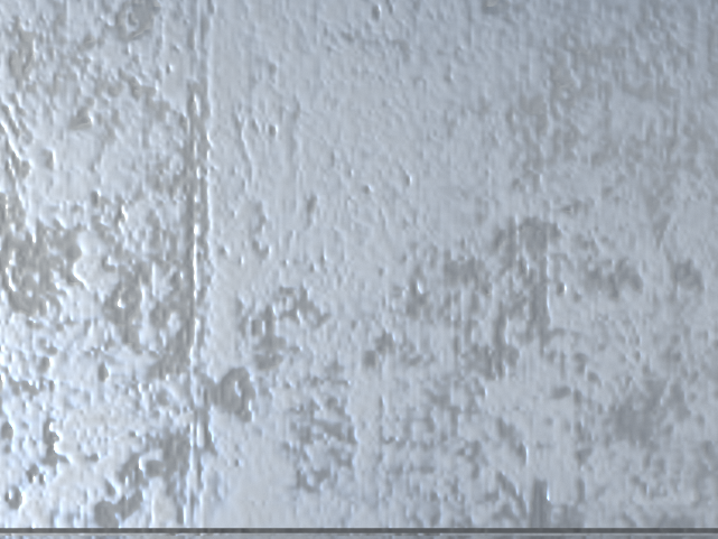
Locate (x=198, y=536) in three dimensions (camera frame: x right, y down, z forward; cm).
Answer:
(-7, 12, 45)

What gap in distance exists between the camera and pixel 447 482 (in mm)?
631

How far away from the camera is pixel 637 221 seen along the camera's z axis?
2.05 feet

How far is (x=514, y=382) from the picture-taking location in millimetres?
630

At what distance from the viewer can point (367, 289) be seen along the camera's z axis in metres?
0.64

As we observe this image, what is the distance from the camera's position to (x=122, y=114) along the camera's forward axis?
65 centimetres

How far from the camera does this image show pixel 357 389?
0.64 metres

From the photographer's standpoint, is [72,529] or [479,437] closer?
[72,529]

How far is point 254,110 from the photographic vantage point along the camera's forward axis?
2.12 feet

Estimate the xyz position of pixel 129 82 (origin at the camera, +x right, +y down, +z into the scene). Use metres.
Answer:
(-0.15, -0.12, 0.65)

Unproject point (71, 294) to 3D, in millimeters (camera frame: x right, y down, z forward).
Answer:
(-184, 16, 652)

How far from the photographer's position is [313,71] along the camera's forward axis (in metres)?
0.64

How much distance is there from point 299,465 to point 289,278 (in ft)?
0.39

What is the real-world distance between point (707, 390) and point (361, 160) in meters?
0.27

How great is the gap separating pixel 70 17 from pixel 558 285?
36 centimetres

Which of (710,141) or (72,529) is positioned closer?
(72,529)

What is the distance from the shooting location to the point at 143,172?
65 cm

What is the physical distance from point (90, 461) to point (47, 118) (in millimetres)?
222

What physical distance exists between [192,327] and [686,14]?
38 cm

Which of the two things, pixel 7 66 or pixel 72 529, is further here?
pixel 7 66

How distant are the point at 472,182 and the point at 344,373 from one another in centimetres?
15
